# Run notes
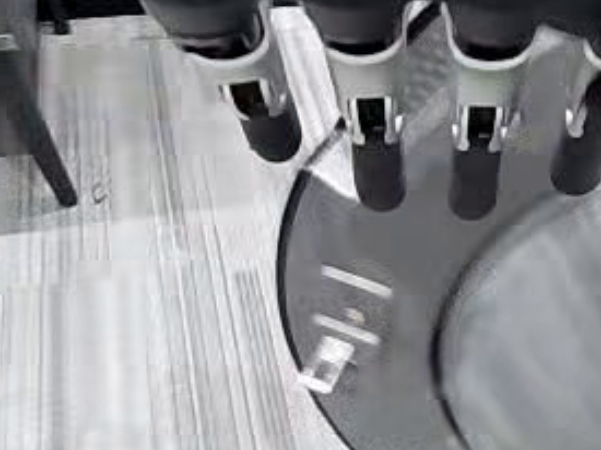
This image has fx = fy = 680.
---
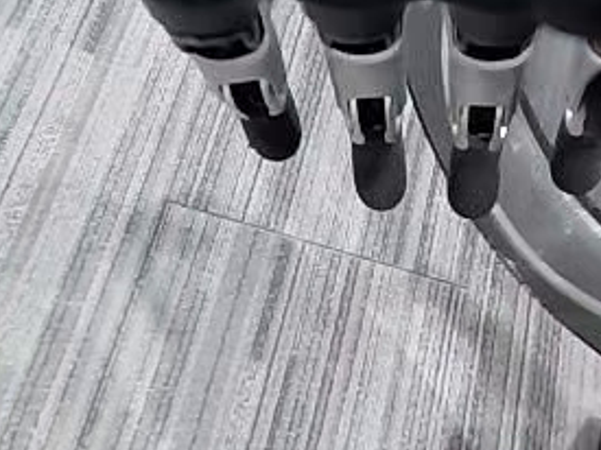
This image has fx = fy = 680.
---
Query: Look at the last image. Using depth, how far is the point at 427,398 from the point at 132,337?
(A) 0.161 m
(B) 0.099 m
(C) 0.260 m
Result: C
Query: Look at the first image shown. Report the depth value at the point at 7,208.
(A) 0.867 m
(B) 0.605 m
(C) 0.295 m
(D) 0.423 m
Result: A
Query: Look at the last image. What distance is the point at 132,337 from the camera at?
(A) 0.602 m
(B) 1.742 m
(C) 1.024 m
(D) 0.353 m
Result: A
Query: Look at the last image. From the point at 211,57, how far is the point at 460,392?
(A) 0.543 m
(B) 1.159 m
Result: A
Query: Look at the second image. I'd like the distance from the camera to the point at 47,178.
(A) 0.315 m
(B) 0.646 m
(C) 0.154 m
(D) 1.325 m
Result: B
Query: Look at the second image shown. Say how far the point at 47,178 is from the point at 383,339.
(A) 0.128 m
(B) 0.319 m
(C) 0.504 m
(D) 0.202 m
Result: B
